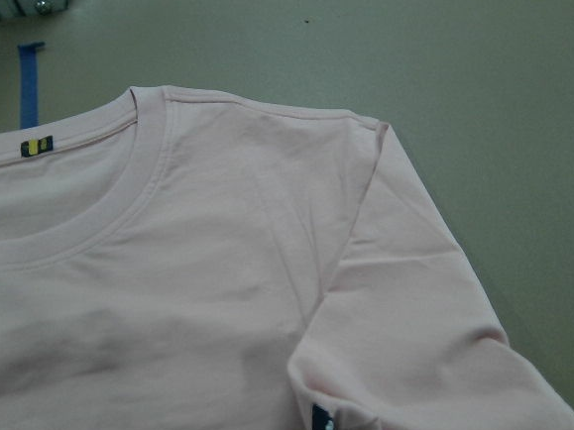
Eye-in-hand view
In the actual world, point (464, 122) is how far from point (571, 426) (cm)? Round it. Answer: 17
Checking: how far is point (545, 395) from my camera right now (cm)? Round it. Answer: 19
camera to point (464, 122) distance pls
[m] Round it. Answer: 0.28
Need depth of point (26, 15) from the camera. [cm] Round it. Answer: 31
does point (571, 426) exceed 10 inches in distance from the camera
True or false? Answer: false
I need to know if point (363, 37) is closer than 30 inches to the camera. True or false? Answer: true
